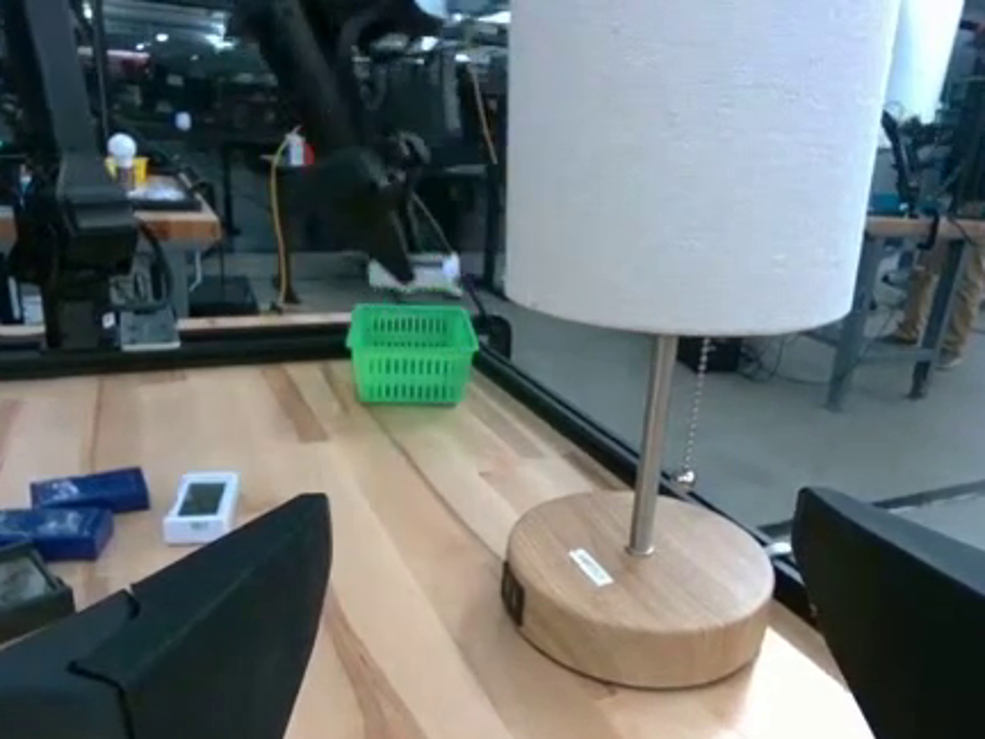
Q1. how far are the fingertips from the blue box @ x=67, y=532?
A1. 38.8 cm

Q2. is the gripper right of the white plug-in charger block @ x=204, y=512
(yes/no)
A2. yes

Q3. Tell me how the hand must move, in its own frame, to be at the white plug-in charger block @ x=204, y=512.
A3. left: 19.1 cm, then down: 15.4 cm, then forward: 29.2 cm

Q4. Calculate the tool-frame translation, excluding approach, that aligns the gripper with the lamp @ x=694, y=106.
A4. right: 5.3 cm, then up: 6.4 cm

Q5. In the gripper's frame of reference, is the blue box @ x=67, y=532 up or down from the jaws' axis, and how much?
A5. down: 14.8 cm

